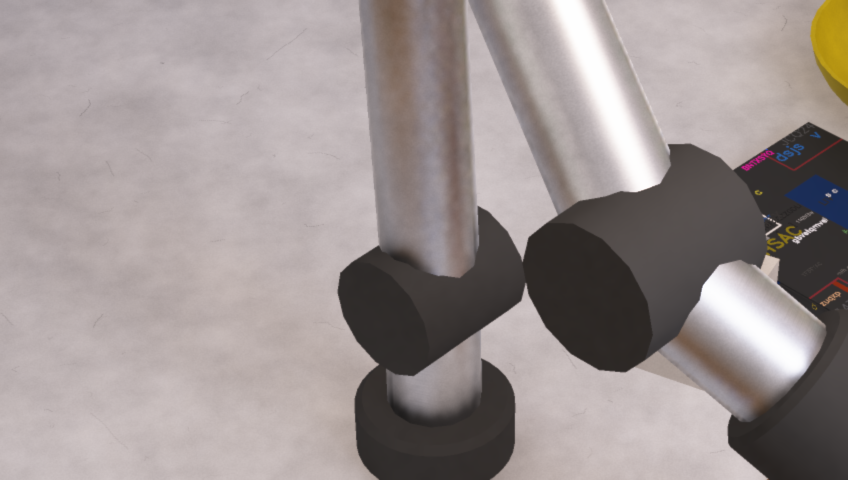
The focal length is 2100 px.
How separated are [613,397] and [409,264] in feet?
0.601

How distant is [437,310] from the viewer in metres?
1.002

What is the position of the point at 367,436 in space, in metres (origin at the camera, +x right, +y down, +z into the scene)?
(-0.029, 0.100, 1.070)

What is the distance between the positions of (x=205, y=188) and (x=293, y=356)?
0.172m

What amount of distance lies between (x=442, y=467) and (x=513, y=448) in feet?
0.171

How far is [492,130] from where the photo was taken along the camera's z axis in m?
1.336

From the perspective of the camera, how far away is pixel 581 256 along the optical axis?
769mm

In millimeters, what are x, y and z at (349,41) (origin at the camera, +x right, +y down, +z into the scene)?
(-51, -135, 1424)

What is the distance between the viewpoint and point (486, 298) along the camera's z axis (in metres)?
1.023

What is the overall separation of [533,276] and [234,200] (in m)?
0.512

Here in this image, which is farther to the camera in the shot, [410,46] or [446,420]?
[446,420]

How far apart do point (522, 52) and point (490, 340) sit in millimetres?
396

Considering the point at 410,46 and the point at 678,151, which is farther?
the point at 410,46

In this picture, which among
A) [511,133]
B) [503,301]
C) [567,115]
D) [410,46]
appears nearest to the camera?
[567,115]

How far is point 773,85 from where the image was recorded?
1369mm

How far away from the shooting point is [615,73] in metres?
0.793

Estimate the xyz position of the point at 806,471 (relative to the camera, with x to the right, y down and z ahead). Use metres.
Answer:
(0.142, 0.086, 0.781)

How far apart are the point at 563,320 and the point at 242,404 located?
375 millimetres

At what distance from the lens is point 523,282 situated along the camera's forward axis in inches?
40.94

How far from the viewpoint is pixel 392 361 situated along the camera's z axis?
1032mm

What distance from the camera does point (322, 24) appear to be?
144.2 cm

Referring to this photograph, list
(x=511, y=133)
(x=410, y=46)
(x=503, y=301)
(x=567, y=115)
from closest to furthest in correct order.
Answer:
(x=567, y=115) < (x=410, y=46) < (x=503, y=301) < (x=511, y=133)
